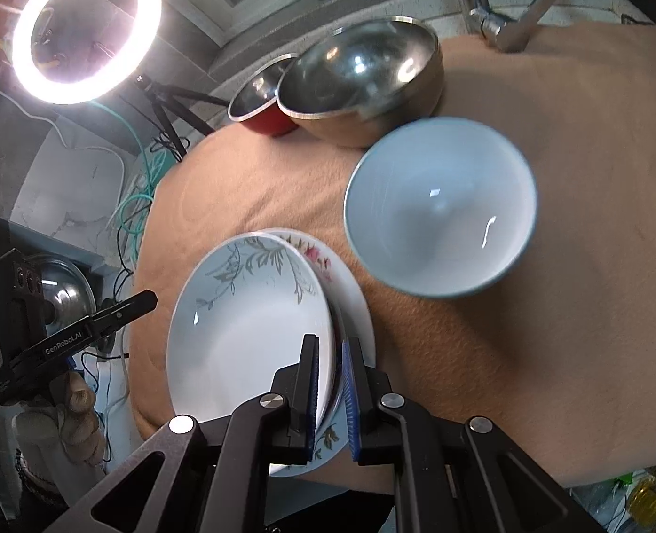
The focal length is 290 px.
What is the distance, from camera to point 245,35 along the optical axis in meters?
0.410

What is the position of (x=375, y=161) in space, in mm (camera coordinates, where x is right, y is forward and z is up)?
(30, 173, 66)

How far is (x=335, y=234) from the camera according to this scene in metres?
0.237

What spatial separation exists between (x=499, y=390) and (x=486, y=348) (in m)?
0.029

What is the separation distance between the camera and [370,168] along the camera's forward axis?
0.174 metres

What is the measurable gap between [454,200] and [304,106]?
15.0 centimetres

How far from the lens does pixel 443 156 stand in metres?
0.164

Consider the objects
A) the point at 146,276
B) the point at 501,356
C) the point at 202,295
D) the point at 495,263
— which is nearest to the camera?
the point at 495,263

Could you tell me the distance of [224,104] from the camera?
473 mm

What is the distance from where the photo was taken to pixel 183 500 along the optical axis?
0.044 metres

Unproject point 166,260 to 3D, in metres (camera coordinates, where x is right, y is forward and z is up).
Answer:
(-0.230, 0.370, 0.009)

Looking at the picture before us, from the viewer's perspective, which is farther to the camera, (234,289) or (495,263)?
(234,289)

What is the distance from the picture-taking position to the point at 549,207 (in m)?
0.158

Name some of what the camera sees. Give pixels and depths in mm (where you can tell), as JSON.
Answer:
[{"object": "pale blue bowl", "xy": [442, 208], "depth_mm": 180}, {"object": "ring light", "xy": [84, 35]}, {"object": "leaf plate", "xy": [249, 331], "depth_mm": 225}, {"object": "flowered plate", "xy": [352, 302], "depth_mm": 186}, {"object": "steel bowl", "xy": [362, 86], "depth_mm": 231}]

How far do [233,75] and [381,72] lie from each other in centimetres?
36.1

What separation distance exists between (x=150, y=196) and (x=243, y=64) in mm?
329

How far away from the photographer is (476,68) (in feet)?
0.680

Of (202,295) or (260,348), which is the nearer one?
(260,348)
